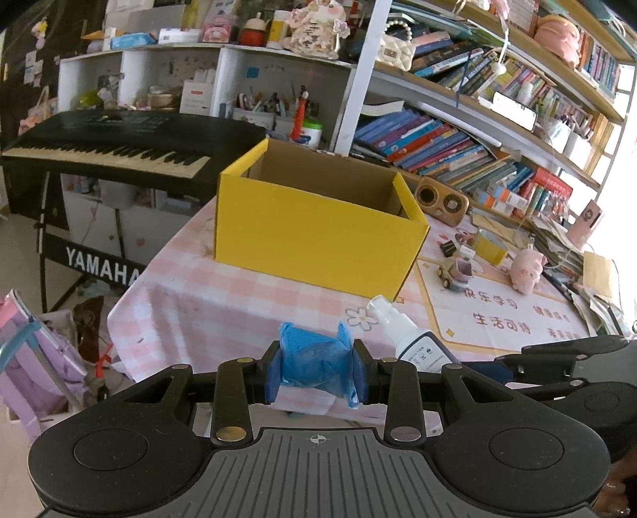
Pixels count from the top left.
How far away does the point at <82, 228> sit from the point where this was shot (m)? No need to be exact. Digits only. 1.03
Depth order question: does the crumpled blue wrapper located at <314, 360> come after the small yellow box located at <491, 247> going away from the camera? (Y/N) N
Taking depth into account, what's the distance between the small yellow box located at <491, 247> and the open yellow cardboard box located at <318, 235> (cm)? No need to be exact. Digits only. 44
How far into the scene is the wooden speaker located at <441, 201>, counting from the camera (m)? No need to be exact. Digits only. 0.66
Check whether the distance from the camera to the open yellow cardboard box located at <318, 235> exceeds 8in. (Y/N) Y
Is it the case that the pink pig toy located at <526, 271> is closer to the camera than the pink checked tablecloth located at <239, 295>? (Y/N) N
